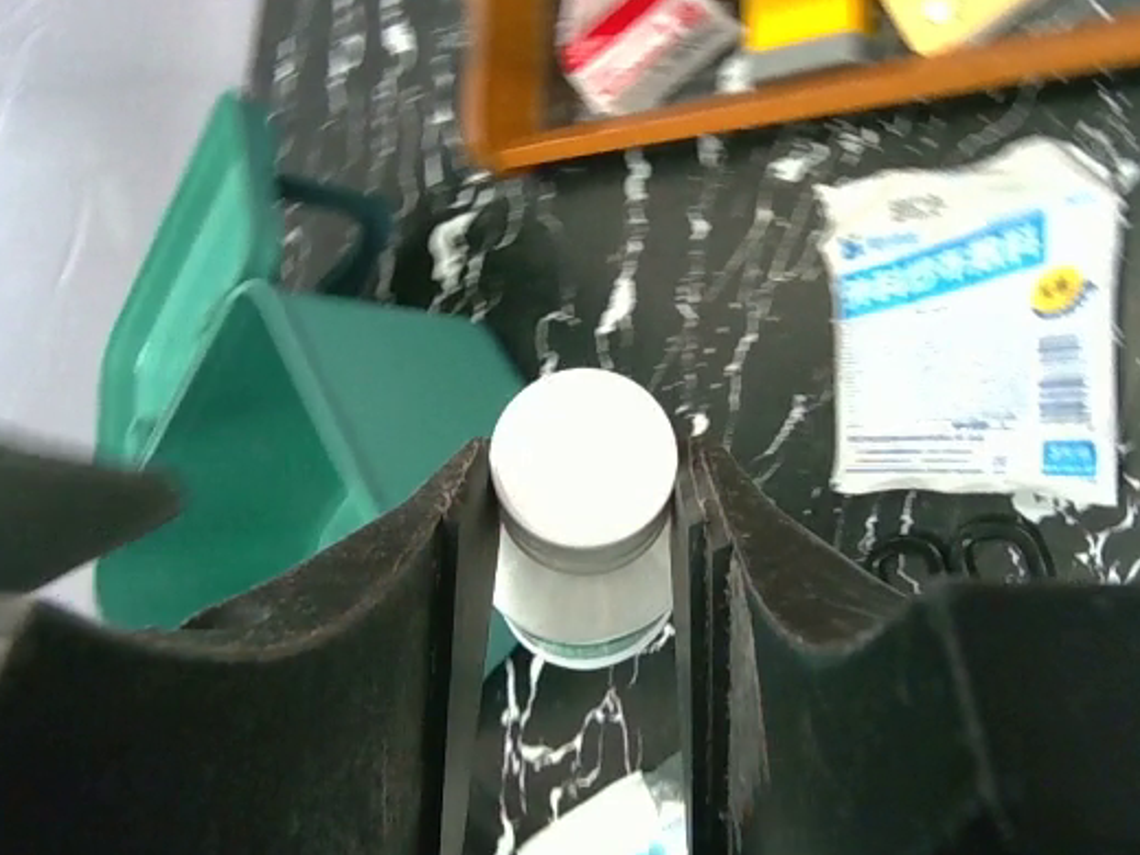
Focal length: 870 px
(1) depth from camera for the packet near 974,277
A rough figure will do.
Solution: 11 inches
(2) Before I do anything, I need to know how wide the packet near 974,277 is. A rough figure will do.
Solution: 3 inches
